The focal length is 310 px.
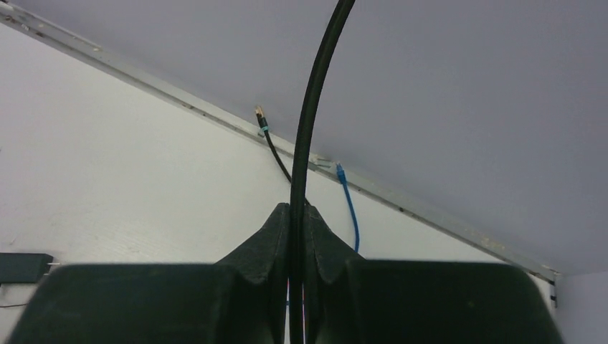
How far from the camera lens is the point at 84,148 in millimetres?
457

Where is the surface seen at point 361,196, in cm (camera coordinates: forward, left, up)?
(55.1, -10.5, -4.5)

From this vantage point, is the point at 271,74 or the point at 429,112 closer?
the point at 429,112

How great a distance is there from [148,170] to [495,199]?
0.530m

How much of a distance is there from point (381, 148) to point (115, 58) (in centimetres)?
47.7

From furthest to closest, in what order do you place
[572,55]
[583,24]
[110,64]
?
1. [110,64]
2. [572,55]
3. [583,24]

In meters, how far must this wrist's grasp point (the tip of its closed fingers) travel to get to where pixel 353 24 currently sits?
0.250

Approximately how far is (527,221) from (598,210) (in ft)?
0.296

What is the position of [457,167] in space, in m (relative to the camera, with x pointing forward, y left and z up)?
(0.444, -0.224, 0.006)

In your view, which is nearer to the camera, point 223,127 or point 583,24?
point 583,24

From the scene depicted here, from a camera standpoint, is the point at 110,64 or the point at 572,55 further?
the point at 110,64

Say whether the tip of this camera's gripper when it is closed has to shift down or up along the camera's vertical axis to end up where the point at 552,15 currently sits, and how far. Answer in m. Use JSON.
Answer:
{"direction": "up", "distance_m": 0.145}

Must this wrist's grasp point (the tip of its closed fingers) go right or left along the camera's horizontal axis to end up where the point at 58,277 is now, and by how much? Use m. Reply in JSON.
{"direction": "left", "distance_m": 0.022}

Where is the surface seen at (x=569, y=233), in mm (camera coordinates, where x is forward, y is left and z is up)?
(470, -410, -95)

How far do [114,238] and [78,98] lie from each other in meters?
0.238

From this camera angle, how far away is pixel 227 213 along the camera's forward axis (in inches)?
18.67

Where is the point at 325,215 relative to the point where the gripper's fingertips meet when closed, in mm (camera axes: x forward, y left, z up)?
(368, -43, -54)

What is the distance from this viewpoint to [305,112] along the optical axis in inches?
5.06

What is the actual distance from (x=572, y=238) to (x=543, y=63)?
1.141ft

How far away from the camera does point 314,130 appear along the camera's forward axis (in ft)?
1.651

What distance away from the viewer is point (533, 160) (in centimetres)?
37.9

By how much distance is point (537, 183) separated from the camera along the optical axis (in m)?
0.407

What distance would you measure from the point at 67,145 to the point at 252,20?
0.330m

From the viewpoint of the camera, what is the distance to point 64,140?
45.5 centimetres

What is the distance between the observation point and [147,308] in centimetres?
3.0

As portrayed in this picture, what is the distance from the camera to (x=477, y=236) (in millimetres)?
575

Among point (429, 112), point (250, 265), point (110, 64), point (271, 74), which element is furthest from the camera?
point (110, 64)
